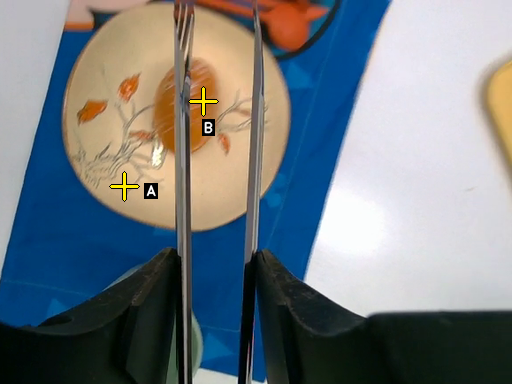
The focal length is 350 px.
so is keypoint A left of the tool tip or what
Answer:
yes
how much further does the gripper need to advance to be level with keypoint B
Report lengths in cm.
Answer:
20.7 cm
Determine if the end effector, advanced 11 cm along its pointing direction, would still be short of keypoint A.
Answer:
yes
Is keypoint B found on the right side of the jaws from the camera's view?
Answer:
no
